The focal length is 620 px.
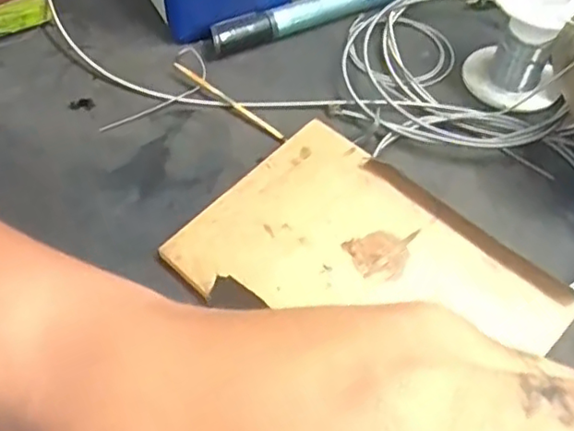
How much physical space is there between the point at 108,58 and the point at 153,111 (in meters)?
0.056

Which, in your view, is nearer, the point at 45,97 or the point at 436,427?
the point at 436,427

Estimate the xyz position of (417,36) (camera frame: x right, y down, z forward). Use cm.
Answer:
(7.9, -10.9, 38.3)

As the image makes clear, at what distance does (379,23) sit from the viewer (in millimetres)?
375

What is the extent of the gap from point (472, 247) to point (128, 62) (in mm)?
224

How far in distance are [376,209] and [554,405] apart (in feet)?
0.574

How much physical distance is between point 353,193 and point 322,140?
0.036m

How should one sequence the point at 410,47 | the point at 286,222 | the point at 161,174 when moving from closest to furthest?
1. the point at 286,222
2. the point at 161,174
3. the point at 410,47

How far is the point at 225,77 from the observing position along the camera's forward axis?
35.3cm

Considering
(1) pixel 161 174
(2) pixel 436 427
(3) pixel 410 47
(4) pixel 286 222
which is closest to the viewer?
(2) pixel 436 427

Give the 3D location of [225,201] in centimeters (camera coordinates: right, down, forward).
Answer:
(-2.9, -0.6, 28.6)

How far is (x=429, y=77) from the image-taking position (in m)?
0.362

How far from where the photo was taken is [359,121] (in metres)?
0.328

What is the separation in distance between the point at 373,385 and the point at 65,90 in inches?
11.06

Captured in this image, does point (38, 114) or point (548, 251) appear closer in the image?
point (548, 251)

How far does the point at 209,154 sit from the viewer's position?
1.038ft

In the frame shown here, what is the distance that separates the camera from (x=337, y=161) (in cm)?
29.7

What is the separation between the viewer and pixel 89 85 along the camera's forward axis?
343 mm

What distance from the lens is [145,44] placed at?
0.371 metres

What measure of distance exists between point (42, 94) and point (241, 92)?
111 millimetres

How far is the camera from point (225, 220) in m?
0.280

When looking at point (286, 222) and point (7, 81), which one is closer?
point (286, 222)

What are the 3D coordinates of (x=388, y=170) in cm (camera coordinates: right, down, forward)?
(4.8, -2.1, 29.6)
